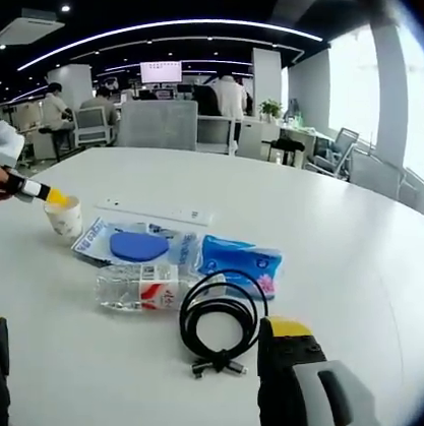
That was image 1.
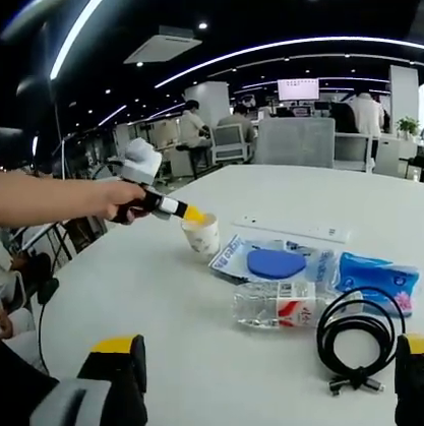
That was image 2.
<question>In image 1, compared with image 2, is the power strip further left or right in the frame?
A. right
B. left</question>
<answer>B</answer>
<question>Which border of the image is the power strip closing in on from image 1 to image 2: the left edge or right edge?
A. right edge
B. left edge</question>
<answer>A</answer>
